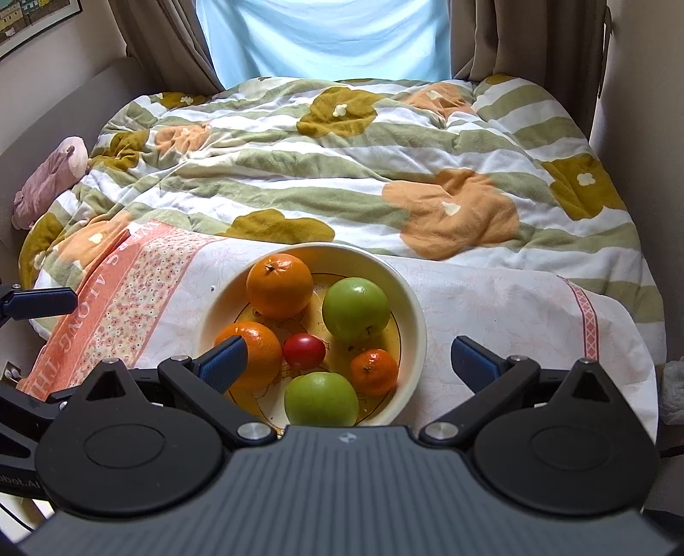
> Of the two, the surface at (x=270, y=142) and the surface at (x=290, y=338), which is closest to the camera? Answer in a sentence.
Of the two, the surface at (x=270, y=142) and the surface at (x=290, y=338), the one nearest the camera is the surface at (x=290, y=338).
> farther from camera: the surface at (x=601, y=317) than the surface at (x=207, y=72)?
no
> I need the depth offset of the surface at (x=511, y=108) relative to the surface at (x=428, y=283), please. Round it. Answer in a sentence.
Relative to the camera, the surface at (x=511, y=108) is deeper than the surface at (x=428, y=283) by 19 in.
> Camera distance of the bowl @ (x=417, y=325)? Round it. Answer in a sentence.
The distance from the camera to the bowl @ (x=417, y=325) is 10 in.
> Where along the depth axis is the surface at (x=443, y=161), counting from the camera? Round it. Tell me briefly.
The surface at (x=443, y=161) is at a depth of 27 in.
